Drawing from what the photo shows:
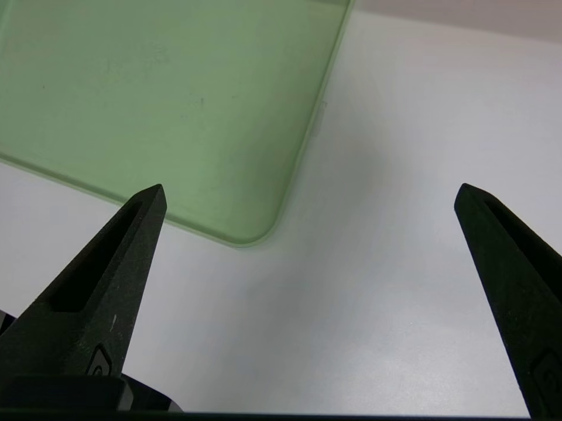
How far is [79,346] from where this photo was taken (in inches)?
2.55

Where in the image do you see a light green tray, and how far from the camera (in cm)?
(144, 106), 36.2 cm

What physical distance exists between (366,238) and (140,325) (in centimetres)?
21.3

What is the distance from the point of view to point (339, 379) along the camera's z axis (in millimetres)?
295

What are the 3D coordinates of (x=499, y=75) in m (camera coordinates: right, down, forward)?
(0.170, -0.105, 0.297)

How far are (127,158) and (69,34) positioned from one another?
0.16 meters

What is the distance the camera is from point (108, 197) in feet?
1.18

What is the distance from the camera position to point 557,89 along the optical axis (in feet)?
0.94

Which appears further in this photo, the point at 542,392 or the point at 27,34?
the point at 27,34

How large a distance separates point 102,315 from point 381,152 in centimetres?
27.1

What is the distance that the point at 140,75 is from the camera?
14.45 inches

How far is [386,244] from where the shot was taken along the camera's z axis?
30.0 cm

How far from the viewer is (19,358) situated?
61mm

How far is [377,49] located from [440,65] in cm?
5.3

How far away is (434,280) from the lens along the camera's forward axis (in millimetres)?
289

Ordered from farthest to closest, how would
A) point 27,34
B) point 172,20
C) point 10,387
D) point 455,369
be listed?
point 27,34
point 172,20
point 455,369
point 10,387

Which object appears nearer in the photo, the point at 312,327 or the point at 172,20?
the point at 312,327

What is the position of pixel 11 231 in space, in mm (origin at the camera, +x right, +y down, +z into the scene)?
(-277, 22, 383)
